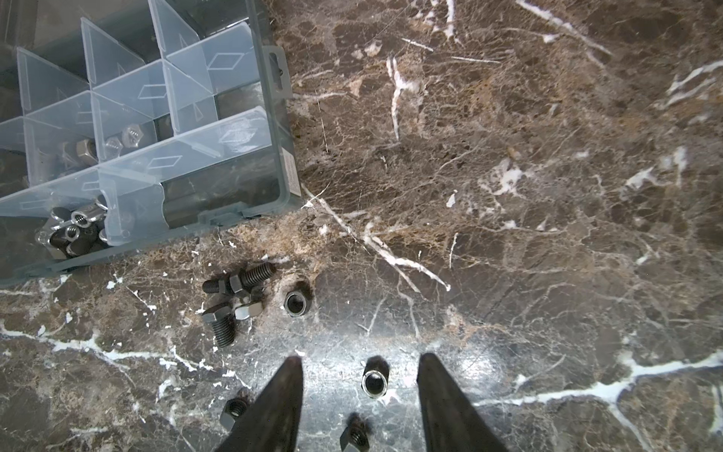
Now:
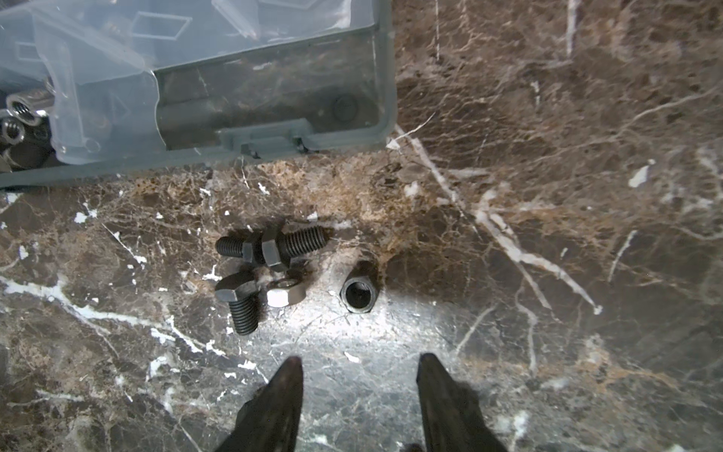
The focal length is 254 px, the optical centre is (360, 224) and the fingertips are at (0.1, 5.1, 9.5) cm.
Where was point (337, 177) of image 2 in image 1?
[278, 229]
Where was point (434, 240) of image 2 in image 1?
[341, 259]
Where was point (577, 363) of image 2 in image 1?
[444, 327]
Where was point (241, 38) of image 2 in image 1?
[213, 158]
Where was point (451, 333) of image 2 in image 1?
[362, 321]
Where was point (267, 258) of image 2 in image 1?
[233, 287]
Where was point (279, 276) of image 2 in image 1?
[246, 302]
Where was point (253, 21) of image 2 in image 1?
[220, 150]
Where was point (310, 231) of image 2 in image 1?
[261, 266]
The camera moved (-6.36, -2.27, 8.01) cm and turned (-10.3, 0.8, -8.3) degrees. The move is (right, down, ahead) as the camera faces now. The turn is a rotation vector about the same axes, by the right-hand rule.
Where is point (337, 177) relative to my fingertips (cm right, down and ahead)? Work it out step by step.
Same point in image 1: (278, 229)
Lens distortion: small
Without the rotation = (278, 229) rotated by (10.3, -0.8, 8.3) degrees = (276, 171)
Shift in x = 276 - 337 = -61 px
Pixels from centre = 276 - 360 = -84 px
Depth = (focal length * move right - pixels from centre * move ahead) / shift = (254 * (-6.36) - (-84) * 8.01) / (-61) = (-1615.44 - (-672.84)) / (-61) = -942.6 / (-61) = 15.5 cm
Right of the camera ~ -1.3 cm
Down from the camera ~ -2.7 cm
Offset = (right, down, depth) - fingertips = (-1.3, -2.7, 15.5) - (0.1, 5.1, 9.5) = (-1.4, -7.8, 6.0) cm
Between the fingers? no
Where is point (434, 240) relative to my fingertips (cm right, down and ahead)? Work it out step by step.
Same point in image 1: (341, 259)
Lens distortion: small
Without the rotation = (341, 259) rotated by (10.3, -0.8, 8.3) degrees = (336, 210)
Shift in x = 336 - 434 = -98 px
Pixels from centre = 336 - 360 = -24 px
Depth = (focal length * move right - pixels from centre * move ahead) / shift = (254 * (-6.36) - (-24) * 8.01) / (-98) = (-1615.44 - (-192.24)) / (-98) = -1423.2 / (-98) = 14.5 cm
Right of the camera = (x - centre x) * depth / focal length = (434 - 360) * 14.5 / 254 = 4.2 cm
Down from the camera = (y - centre y) * depth / focal length = (240 - 224) * 14.5 / 254 = 0.9 cm
Offset = (right, down, depth) - fingertips = (4.2, 0.9, 14.5) - (0.1, 5.1, 9.5) = (4.1, -4.2, 5.0) cm
Between the fingers? no
